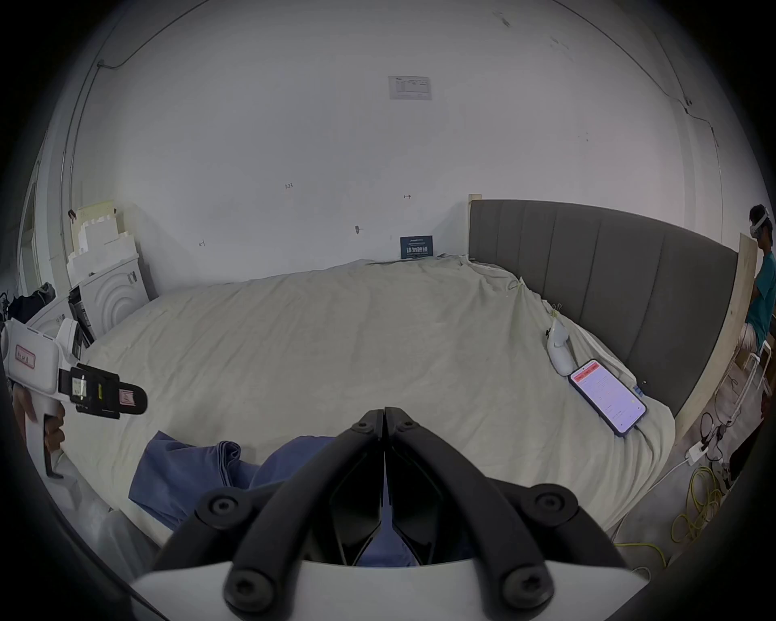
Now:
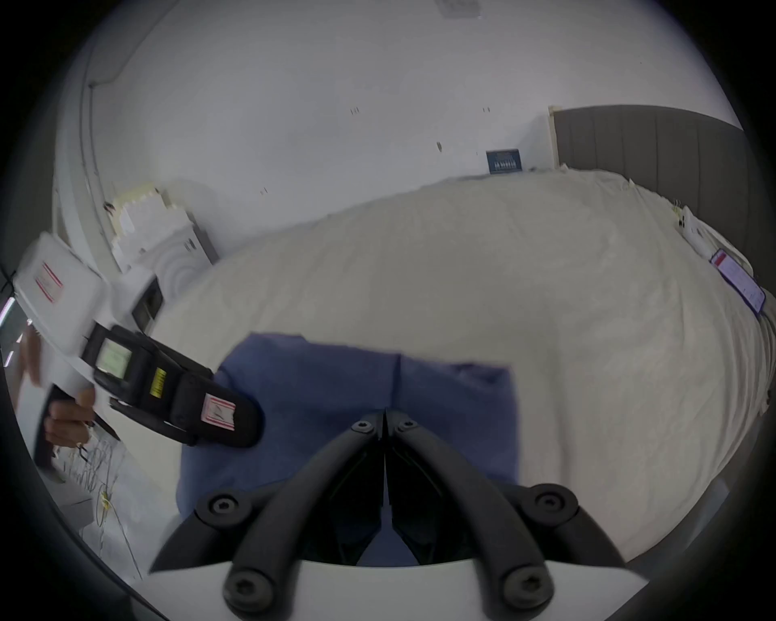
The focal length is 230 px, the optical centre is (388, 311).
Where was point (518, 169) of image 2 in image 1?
[428, 254]
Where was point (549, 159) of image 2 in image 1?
[461, 245]
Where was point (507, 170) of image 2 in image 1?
[417, 255]
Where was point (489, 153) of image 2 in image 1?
[403, 238]
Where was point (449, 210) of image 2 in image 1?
[323, 314]
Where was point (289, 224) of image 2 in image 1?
[219, 279]
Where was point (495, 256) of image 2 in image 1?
[320, 377]
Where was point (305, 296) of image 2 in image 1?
[198, 381]
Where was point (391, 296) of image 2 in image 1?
[242, 398]
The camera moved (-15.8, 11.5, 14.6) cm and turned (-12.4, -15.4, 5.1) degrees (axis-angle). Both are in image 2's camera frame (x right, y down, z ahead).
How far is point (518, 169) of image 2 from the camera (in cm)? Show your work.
Match in image 1: (428, 254)
Lens distortion: too large to triangulate
Depth by eye ~ 88.7 cm
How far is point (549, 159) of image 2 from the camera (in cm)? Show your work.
Match in image 1: (461, 245)
Lens distortion: too large to triangulate
Depth by eye ~ 81.3 cm
